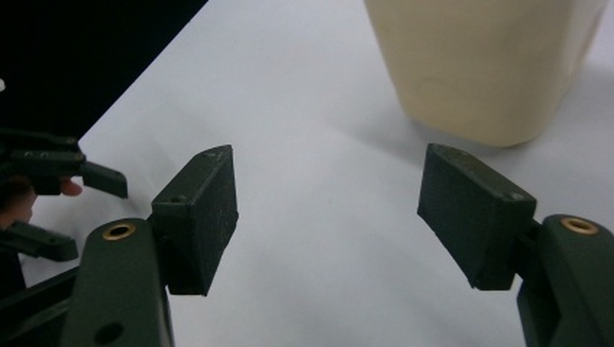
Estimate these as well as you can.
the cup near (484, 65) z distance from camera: 0.130 m
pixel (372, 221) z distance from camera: 0.192 m
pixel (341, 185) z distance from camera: 0.216 m
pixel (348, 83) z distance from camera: 0.263 m
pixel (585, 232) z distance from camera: 0.066 m
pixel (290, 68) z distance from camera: 0.311 m
